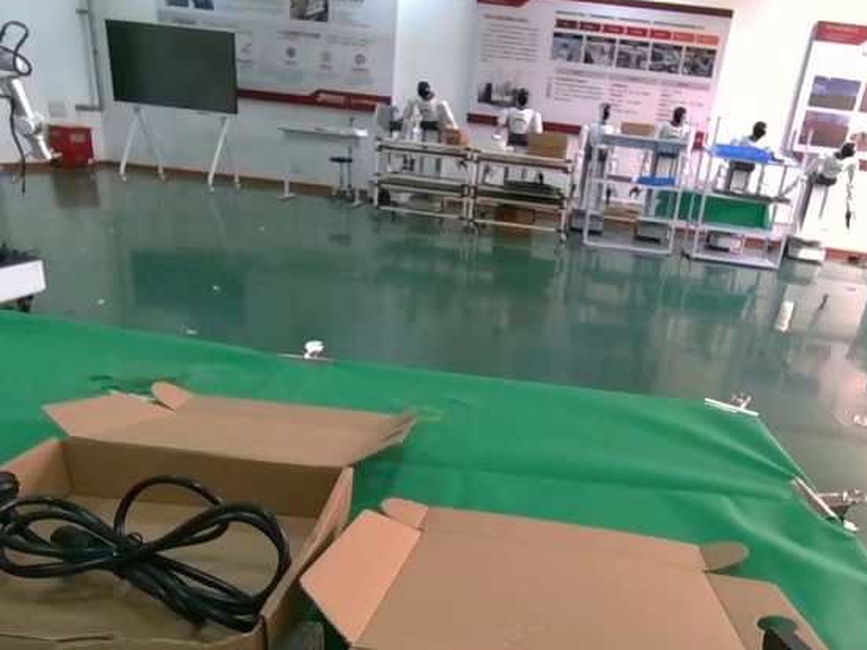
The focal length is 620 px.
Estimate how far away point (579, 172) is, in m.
6.655
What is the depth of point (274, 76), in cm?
663.1
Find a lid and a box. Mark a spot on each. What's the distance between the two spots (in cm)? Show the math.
Lid: pixel (249, 428), depth ≈ 64.1 cm
Box: pixel (280, 458), depth ≈ 51.7 cm
Difference across the image ≈ 8.0 cm
Depth difference = 64.1 − 51.7 = 12.4 cm
Total distance = √(difference across the image² + depth difference²) = √(8.0² + 12.4²) = 14.8 cm
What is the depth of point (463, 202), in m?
6.749
